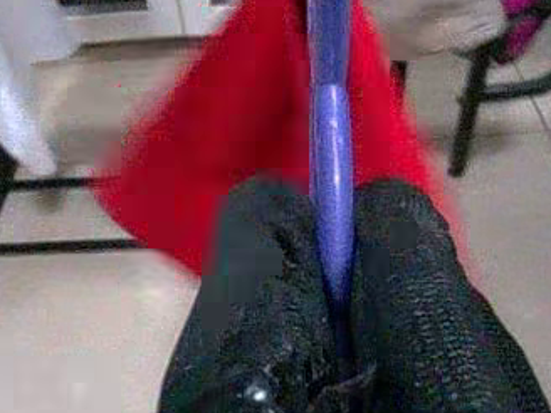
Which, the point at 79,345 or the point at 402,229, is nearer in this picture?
the point at 402,229

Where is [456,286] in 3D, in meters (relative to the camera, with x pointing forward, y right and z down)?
(0.067, 0.018, 0.008)

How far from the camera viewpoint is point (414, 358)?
0.060 meters

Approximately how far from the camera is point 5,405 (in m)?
0.864

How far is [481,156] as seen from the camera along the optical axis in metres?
1.087

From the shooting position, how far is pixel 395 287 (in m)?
0.067

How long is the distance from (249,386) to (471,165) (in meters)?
1.068

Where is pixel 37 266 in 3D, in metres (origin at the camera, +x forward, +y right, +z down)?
(1.001, -0.345, 0.085)

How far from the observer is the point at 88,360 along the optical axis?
89.4 cm

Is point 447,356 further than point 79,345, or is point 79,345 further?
point 79,345

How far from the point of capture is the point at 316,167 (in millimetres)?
87

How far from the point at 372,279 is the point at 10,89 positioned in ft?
2.366

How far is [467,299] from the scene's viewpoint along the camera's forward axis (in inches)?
2.61

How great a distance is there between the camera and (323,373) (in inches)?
2.47

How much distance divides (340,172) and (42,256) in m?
0.992

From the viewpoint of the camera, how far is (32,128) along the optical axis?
0.764m

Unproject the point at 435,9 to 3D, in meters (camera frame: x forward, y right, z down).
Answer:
(0.637, 0.154, -0.189)

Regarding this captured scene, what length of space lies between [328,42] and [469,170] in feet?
3.363

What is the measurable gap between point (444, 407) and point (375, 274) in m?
0.017
